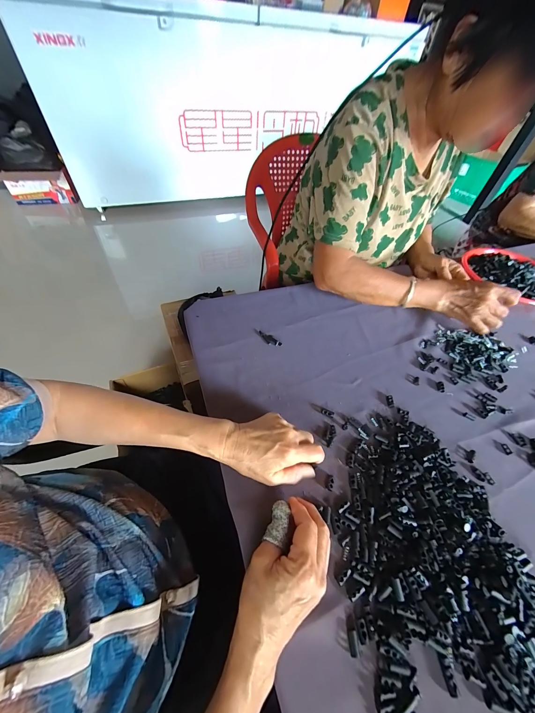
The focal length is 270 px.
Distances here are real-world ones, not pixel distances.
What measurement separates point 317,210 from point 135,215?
210.8 centimetres

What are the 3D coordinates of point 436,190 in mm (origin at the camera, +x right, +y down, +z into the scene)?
(386, -379, 607)

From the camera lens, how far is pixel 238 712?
0.648 ft

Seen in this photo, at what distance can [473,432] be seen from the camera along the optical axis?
1.338 ft

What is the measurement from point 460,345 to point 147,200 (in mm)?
2327

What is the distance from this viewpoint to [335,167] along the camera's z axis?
0.49 metres

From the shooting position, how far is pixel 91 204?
200.9 centimetres

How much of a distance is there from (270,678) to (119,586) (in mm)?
151

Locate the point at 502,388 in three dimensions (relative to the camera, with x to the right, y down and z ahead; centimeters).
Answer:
(40.7, 5.5, 46.1)

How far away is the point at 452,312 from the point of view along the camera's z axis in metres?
0.52

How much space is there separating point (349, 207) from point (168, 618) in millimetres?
631

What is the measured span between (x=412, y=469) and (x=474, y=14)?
2.020ft

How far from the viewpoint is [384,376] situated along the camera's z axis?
0.46m

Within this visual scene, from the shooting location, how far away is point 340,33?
5.631ft

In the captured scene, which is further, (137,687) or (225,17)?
(225,17)

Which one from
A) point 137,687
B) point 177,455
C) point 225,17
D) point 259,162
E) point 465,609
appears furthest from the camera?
point 225,17

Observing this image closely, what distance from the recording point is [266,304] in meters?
0.55

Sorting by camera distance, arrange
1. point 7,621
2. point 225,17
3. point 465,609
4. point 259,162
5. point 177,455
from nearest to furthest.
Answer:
point 7,621 → point 465,609 → point 177,455 → point 259,162 → point 225,17

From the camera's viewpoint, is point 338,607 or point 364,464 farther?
point 364,464

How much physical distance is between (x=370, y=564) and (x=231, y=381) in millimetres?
290

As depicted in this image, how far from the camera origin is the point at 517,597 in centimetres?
27.1

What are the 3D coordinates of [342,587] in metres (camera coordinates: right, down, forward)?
(0.078, 0.242, 0.279)

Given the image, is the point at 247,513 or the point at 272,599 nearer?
the point at 272,599
